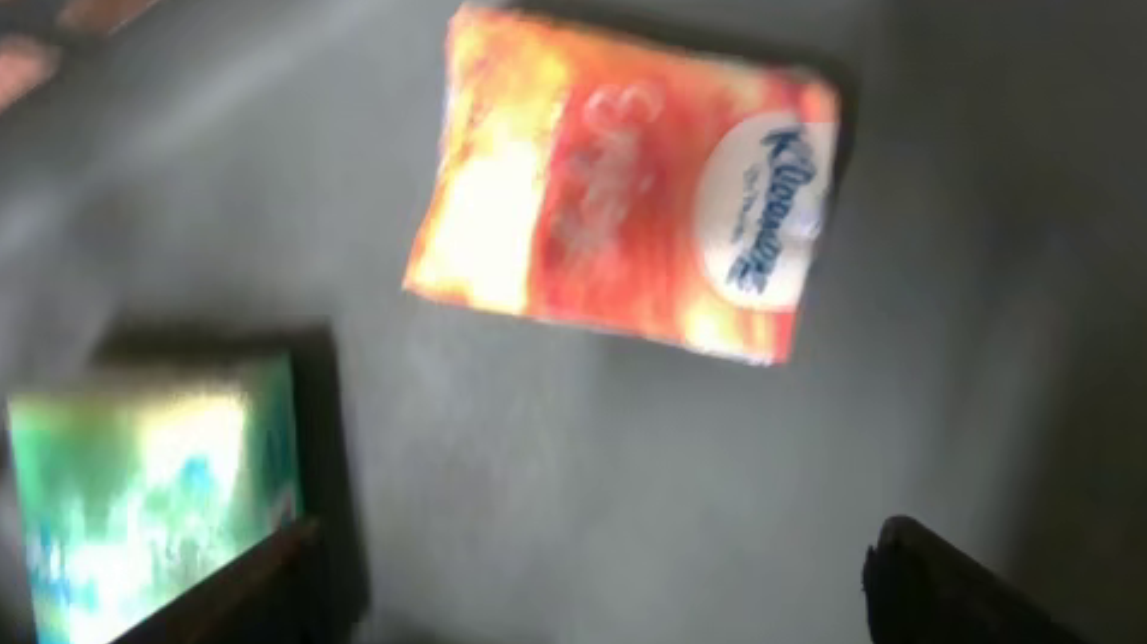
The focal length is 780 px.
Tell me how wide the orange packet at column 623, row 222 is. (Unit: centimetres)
Approximately 7.0 centimetres
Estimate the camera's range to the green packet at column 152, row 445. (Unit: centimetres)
Approximately 14.8 centimetres
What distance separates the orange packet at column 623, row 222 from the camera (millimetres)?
Approximately 137 millimetres
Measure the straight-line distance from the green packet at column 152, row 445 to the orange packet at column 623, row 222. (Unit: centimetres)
Approximately 9.9 centimetres
